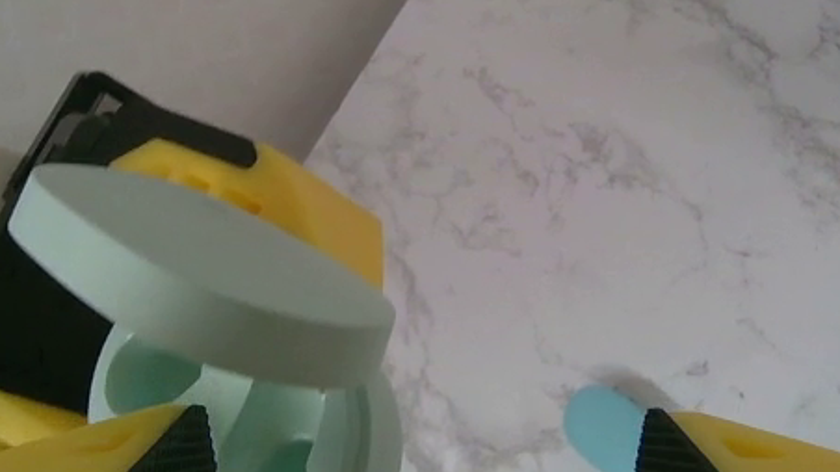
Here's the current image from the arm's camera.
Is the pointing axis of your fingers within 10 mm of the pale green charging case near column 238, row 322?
Nope.
